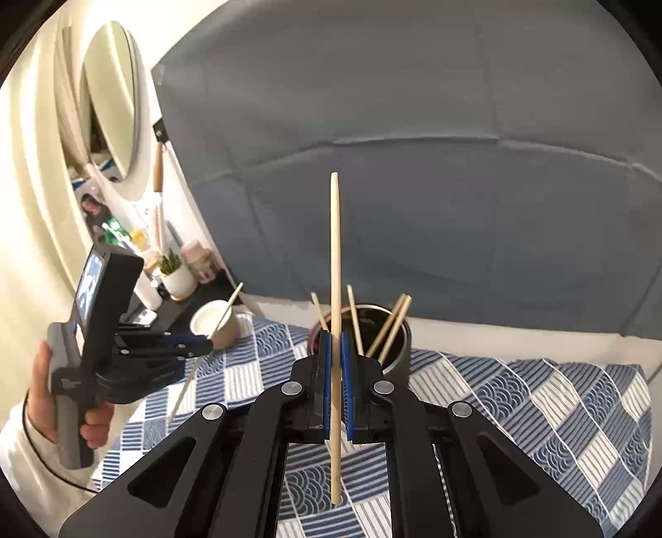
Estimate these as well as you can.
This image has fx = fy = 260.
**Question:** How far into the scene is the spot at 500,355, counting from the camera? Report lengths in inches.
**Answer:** 13.3

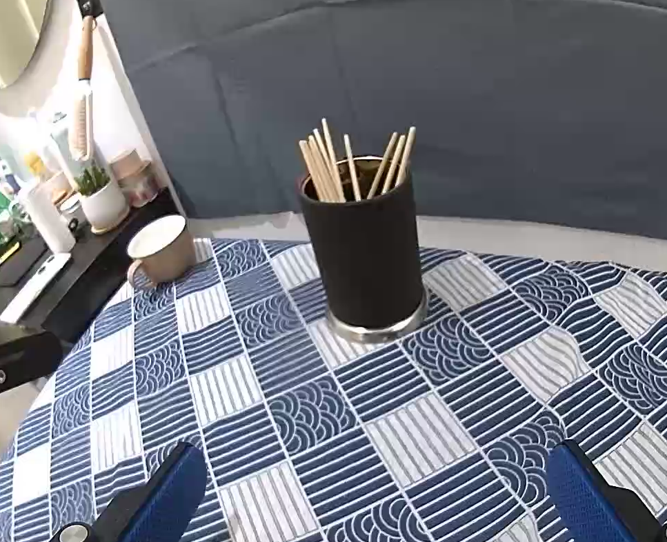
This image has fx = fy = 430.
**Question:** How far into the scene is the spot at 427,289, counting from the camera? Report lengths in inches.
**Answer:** 18.9

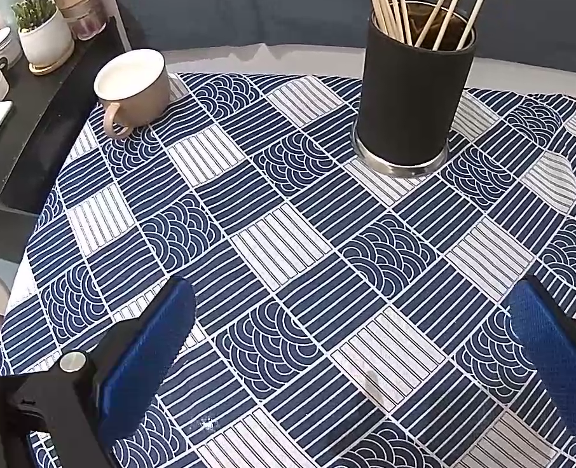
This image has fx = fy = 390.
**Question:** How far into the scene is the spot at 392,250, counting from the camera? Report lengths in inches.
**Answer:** 14.7

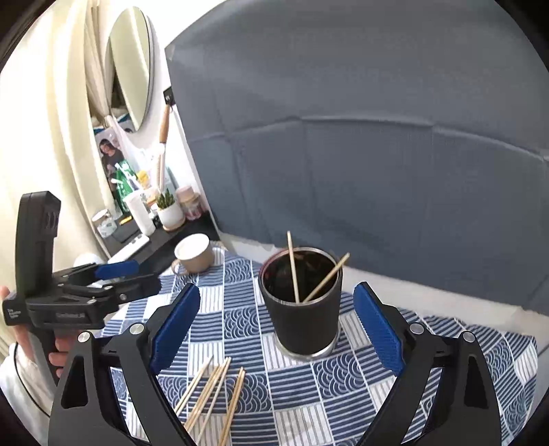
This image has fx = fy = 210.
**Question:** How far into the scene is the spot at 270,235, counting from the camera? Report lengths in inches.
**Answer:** 21.2

